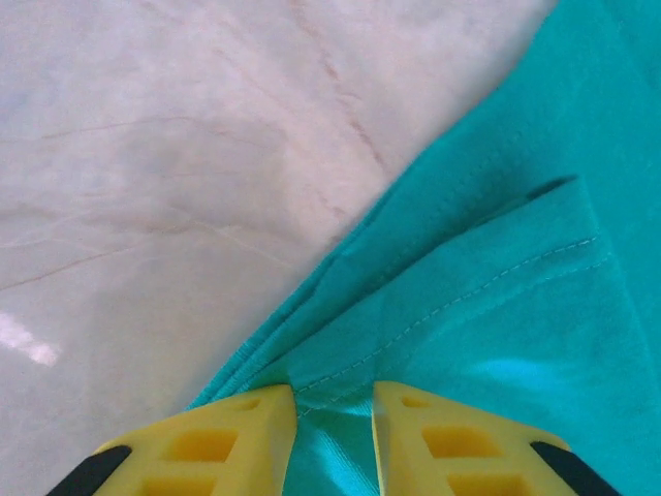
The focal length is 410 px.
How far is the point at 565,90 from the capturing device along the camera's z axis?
0.322 feet

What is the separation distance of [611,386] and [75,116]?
0.504 feet

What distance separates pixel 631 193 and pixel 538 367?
0.054 m

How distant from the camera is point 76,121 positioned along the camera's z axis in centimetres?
7.3

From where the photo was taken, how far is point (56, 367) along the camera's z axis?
8.0 cm

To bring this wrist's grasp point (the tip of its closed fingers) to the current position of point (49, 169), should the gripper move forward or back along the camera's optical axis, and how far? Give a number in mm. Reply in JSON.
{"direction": "back", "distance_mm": 19}

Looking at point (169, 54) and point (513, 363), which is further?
point (513, 363)

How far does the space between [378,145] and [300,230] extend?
0.084ft

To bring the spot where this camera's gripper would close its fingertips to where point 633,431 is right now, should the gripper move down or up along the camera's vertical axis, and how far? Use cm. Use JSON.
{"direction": "down", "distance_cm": 2.3}

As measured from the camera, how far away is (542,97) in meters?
0.097

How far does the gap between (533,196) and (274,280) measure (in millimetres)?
68

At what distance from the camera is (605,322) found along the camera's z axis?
0.113 metres

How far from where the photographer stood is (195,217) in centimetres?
8.2

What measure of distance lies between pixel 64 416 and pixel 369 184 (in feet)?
0.262

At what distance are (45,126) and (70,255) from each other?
0.078ft

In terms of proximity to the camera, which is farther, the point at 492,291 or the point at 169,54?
the point at 492,291

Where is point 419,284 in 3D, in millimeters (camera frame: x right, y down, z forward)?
(22, 8, 96)

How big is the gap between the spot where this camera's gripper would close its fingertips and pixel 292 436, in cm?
1.2

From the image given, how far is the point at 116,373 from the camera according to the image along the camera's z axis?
83mm

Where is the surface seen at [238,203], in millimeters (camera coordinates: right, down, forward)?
(-18, -10, 83)

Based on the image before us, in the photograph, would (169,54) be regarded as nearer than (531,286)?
Yes

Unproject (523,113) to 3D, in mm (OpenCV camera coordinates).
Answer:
(47, -33, 96)

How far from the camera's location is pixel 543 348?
108 mm

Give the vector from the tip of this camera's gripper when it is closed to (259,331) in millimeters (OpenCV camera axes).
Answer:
(-15, -17, -4)

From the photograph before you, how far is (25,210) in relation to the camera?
7.4cm
